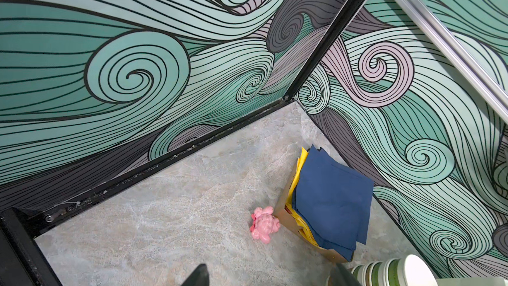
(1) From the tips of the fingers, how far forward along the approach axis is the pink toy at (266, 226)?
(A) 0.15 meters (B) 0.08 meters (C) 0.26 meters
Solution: (C) 0.26 meters
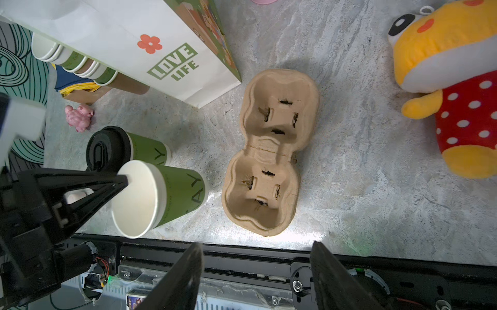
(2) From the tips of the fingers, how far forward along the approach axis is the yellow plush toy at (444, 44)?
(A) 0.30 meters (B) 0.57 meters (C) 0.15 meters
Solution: (C) 0.15 meters
